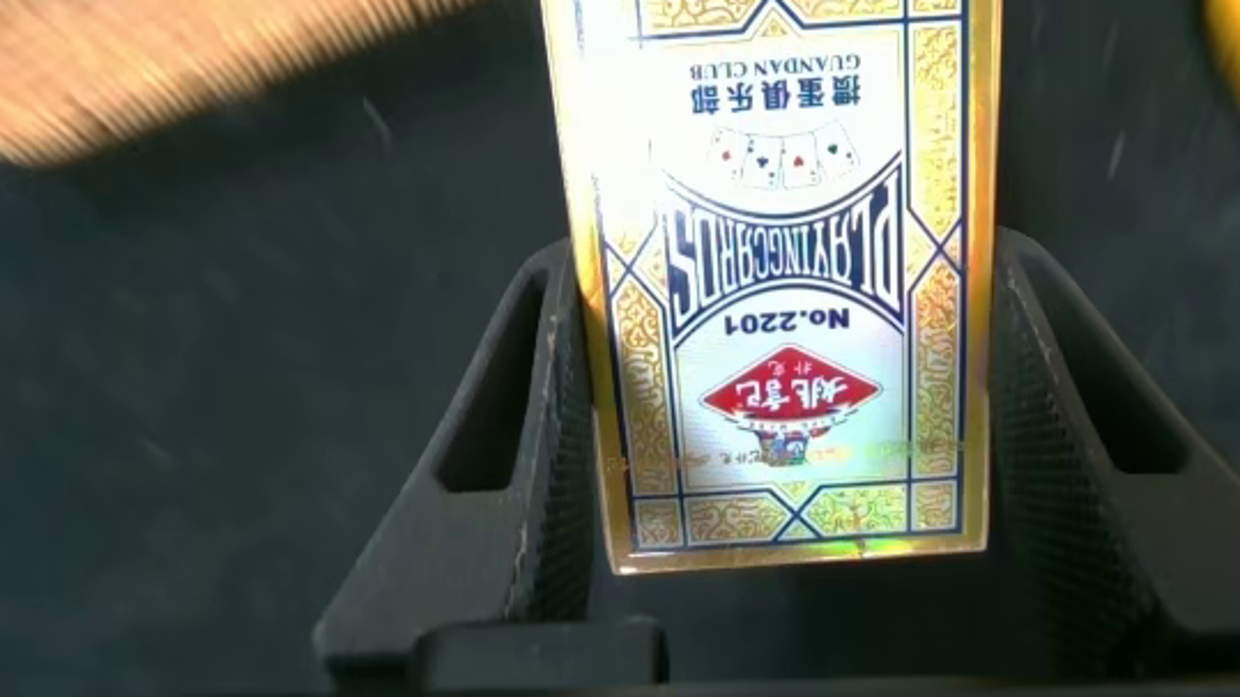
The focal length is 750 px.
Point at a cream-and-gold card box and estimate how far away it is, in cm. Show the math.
Location: (774, 42)
Endpoints: (576, 255), (992, 225)
Apparent size = sqrt((992 - 576)^2 + (255 - 225)^2) = 417 px
Real size ≈ 5.4 cm
Distance = focal length * real size / apparent size = 750 * 5.4 / 417 = 9.7 cm
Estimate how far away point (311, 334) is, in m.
0.182
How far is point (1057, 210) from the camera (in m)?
0.180
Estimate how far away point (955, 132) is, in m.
0.093
